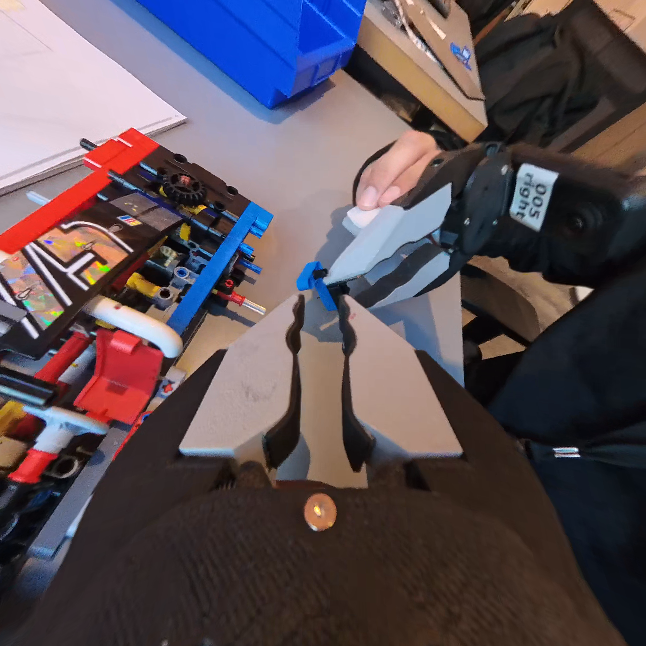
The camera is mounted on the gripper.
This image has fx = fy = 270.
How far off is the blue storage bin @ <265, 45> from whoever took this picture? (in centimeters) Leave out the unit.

25.9

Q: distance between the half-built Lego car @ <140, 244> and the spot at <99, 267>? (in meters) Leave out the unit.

0.017

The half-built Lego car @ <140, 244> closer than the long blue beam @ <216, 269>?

yes

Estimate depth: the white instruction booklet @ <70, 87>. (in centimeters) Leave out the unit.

19.5

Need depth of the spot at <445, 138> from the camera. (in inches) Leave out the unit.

20.6

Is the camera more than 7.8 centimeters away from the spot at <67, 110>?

yes

